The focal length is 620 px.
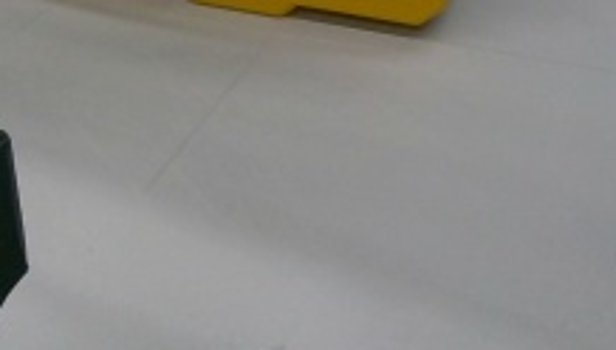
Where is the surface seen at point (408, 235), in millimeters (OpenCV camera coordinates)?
(32, 19, 201)

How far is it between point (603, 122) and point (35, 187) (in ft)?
0.703

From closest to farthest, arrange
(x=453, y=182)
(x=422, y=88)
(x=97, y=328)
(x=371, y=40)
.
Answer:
1. (x=97, y=328)
2. (x=453, y=182)
3. (x=422, y=88)
4. (x=371, y=40)

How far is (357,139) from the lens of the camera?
0.235 metres

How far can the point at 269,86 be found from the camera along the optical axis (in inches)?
10.22

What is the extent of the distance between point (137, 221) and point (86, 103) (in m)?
0.074

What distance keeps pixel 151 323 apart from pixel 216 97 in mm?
109

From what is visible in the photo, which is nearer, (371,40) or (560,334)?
(560,334)

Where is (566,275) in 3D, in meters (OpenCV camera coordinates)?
(0.077, 0.030, 0.190)

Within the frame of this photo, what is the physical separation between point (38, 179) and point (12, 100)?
0.055 meters

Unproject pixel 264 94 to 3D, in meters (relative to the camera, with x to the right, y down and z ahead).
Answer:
(-0.019, -0.034, 0.255)

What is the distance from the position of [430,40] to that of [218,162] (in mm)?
124

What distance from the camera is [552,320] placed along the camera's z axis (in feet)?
0.587

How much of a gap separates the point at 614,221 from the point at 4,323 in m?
0.190

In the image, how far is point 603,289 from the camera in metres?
0.187

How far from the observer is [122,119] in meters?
0.240

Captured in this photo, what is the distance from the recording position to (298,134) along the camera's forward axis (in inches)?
9.32

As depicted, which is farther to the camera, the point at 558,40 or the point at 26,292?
the point at 558,40

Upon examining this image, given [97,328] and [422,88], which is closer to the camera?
[97,328]

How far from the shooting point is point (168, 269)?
187 millimetres

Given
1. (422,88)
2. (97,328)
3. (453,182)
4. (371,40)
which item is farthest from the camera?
(371,40)

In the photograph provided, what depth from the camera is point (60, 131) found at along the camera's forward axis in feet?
0.770

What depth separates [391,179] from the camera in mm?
219
